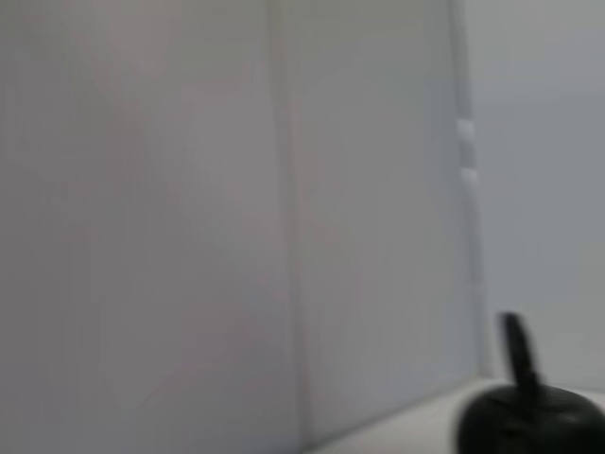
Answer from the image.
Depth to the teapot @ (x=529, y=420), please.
0.435 m.

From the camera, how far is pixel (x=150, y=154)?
0.502 m.

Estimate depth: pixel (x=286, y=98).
0.624 m.

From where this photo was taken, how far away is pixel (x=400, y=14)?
0.786 m.

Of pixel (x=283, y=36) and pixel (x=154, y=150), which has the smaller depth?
Pixel (x=154, y=150).

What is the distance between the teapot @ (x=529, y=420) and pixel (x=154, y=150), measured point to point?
0.373 m.

